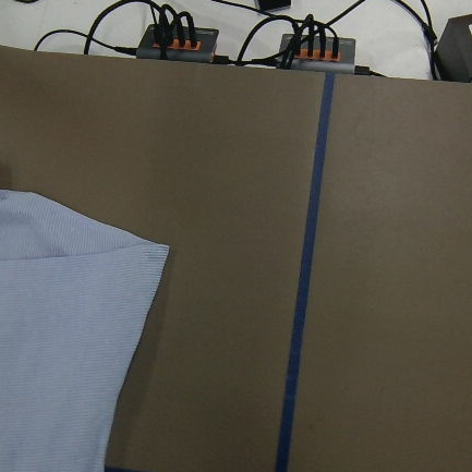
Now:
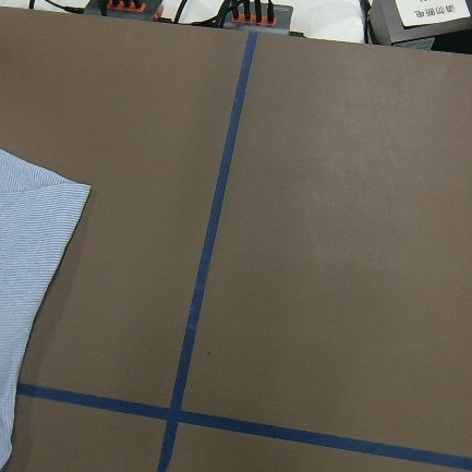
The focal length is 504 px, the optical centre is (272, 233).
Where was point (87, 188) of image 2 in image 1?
[166, 248]
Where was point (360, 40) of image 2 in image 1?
[427, 73]
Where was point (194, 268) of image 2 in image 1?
[287, 333]
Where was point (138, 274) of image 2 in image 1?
[228, 341]
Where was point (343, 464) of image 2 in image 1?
out of view
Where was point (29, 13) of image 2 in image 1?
[89, 60]
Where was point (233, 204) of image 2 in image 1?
[324, 261]
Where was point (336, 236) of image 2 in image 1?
[438, 292]
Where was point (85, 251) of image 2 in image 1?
[168, 317]
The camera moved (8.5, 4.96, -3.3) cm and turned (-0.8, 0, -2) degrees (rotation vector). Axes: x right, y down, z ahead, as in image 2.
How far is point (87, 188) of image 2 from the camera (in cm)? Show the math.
In image 1: (166, 248)
Lens distortion: small
With the camera's turn undone = (166, 248) rotated by (0.8, 0, 2) degrees = (166, 237)
Parallax in x = 166 − 87 = 79 px
Pixels from centre = 166 − 272 = -106 px
Depth = (focal length × move right − pixels from centre × move ahead) ÷ parallax = (504 × 8.5 − (-106) × (-3.3)) ÷ 79 = (4284 − 349.8) ÷ 79 = 3934.2 ÷ 79 = 49.8 cm
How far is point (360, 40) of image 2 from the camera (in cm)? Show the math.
In image 1: (427, 73)
Lens distortion: small
With the camera's turn undone = (427, 73) rotated by (0.8, 0, 2) degrees = (433, 71)
Parallax in x = 433 − 360 = 73 px
Pixels from centre = 433 − 272 = 161 px
Depth = (focal length × move right − pixels from centre × move ahead) ÷ parallax = (504 × 8.5 − 161 × (-3.3)) ÷ 73 = (4284 − (-531.3)) ÷ 73 = 4815.3 ÷ 73 = 66.0 cm
